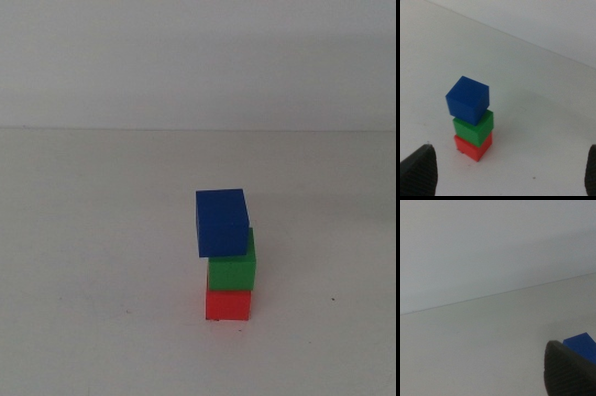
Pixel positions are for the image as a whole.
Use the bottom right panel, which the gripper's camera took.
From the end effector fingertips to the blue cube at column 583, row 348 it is 400 mm.
